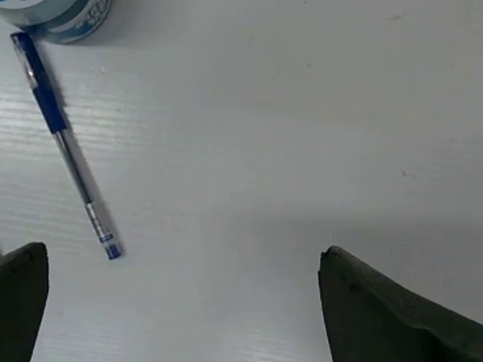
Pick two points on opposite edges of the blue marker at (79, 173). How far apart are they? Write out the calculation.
Actual size: about 14.5 cm
Edge pixels: (19, 33), (115, 257)
Size in pixels = sqrt((115 - 19)^2 + (257 - 33)^2) = 244 px
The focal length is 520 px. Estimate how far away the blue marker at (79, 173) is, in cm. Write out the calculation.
Depth = focal length * actual size / size in pixels = 520 * 14.5 / 244 = 30.9 cm
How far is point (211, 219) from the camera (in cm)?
31.6
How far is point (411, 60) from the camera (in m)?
0.302
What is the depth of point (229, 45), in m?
0.306
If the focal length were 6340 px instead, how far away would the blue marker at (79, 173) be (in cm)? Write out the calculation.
Depth = focal length * actual size / size in pixels = 6340 * 14.5 / 244 = 376.8 cm
